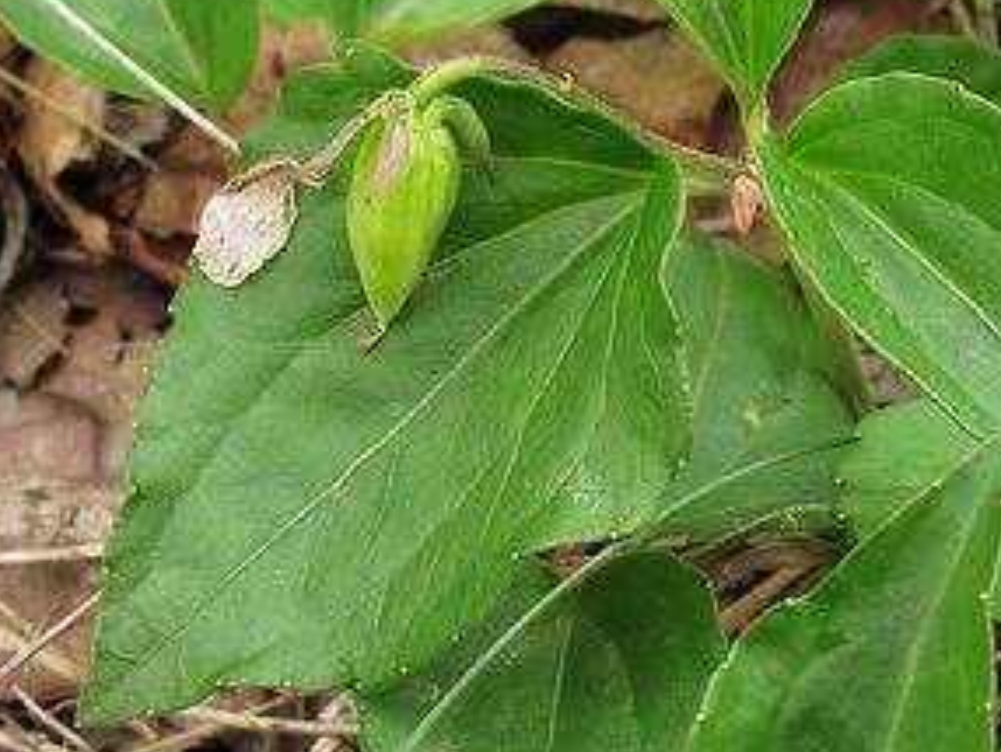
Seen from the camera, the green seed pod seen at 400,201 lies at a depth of 6 inches.
